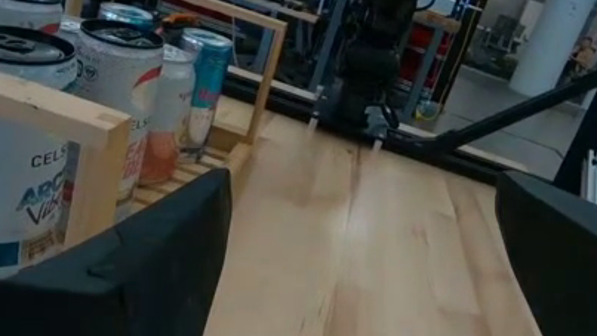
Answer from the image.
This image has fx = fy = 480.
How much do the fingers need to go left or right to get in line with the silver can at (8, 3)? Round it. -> 23 cm to the left, approximately.
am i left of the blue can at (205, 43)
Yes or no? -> No.
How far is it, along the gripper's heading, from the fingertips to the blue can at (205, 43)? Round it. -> Looks like 37 cm.
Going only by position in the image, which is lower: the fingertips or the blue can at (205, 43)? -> The fingertips are lower in the image.
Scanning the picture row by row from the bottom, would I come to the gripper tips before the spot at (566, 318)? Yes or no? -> No.
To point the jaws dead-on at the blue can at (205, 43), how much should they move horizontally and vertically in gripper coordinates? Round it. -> It's 14 cm to the left and 4 cm down in the gripper's frame.
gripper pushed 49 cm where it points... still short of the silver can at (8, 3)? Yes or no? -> No.
